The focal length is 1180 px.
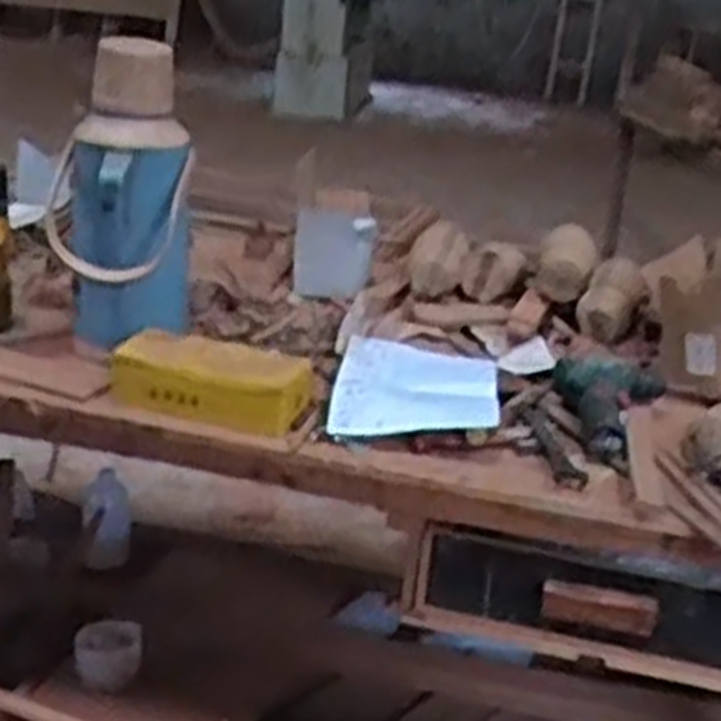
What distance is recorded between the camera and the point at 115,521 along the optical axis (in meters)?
2.288

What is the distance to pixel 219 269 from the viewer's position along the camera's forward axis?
1822 mm

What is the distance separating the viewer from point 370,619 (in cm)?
206.9

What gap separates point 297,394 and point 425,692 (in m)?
0.734

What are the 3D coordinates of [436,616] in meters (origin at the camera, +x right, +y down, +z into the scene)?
(0.094, 0.319, 1.463)

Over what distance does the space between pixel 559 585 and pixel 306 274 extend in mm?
796

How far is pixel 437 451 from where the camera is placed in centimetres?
141.6

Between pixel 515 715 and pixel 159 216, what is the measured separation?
977 millimetres

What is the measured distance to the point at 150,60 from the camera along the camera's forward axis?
4.874ft

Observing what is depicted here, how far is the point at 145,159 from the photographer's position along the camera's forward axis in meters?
1.524

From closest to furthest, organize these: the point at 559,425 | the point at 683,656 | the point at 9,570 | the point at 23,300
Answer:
1. the point at 683,656
2. the point at 559,425
3. the point at 23,300
4. the point at 9,570

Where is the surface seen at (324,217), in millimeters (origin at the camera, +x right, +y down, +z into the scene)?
(-55, -218, 1805)

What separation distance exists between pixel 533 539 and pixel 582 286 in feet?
1.667

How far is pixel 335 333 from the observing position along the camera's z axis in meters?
1.768

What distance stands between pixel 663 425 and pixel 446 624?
1.347 ft

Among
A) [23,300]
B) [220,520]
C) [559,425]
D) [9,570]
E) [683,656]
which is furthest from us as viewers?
[220,520]

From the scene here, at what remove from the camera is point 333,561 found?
2.520m

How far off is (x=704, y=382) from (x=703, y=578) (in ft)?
1.164

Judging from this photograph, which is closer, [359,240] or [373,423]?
[373,423]

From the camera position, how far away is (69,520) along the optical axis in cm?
264.9

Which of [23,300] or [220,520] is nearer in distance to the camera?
[23,300]

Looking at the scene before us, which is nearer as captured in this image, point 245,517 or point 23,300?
point 23,300

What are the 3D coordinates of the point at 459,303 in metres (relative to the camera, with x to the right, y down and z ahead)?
(0.148, -0.086, 1.771)
